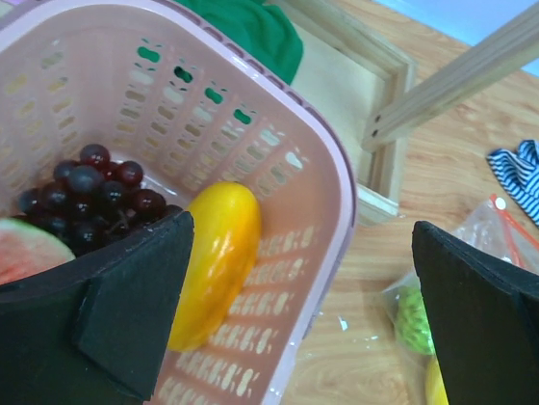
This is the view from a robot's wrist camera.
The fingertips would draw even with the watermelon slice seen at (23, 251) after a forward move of 12 mm.
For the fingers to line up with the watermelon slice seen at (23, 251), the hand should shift 148 mm to the left.
